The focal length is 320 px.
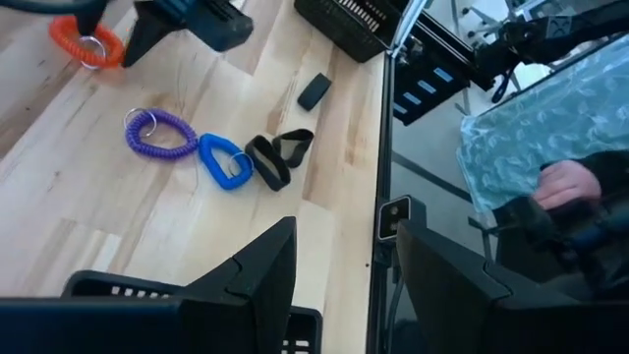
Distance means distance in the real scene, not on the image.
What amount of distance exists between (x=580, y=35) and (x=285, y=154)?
63.2 centimetres

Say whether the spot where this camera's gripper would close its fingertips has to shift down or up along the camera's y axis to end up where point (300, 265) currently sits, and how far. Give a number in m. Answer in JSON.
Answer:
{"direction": "down", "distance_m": 0.061}

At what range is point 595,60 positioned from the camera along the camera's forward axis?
68.63 inches

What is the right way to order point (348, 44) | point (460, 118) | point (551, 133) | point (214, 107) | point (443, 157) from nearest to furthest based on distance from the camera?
1. point (214, 107)
2. point (348, 44)
3. point (551, 133)
4. point (443, 157)
5. point (460, 118)

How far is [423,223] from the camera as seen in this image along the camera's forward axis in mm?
324

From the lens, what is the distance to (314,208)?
332 mm

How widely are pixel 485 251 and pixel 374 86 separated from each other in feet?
5.946

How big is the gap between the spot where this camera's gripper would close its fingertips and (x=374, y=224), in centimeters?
26.5

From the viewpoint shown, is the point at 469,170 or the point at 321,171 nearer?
the point at 321,171

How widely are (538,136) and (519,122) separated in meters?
0.149

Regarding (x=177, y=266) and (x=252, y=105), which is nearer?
(x=177, y=266)

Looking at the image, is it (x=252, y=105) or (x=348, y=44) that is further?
(x=348, y=44)

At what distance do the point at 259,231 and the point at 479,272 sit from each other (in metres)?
0.241

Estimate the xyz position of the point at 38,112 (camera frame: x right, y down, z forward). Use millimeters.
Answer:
(-208, -50, 236)

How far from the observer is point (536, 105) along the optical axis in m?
1.892

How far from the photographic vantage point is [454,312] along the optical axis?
0.229 ft

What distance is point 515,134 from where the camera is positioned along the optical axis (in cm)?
194.0

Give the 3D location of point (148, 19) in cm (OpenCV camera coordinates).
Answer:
(-12.3, -11.8, 23.2)

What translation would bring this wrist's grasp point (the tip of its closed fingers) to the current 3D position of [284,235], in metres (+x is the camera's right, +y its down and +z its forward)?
(-0.019, -0.004, -0.022)

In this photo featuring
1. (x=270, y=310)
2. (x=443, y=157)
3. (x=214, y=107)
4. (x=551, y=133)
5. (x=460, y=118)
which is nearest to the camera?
(x=270, y=310)

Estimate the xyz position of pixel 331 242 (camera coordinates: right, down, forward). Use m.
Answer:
(0.016, 0.064, 0.326)

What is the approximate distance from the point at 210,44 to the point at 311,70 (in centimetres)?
20.8

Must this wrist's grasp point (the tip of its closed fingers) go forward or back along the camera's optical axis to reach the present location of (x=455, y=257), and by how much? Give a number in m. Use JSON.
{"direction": "back", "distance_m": 0.035}

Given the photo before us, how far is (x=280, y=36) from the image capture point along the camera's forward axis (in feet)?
1.350

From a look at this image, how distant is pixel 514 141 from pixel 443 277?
222.8 centimetres

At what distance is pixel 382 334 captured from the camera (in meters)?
0.312

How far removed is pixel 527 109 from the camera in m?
1.945
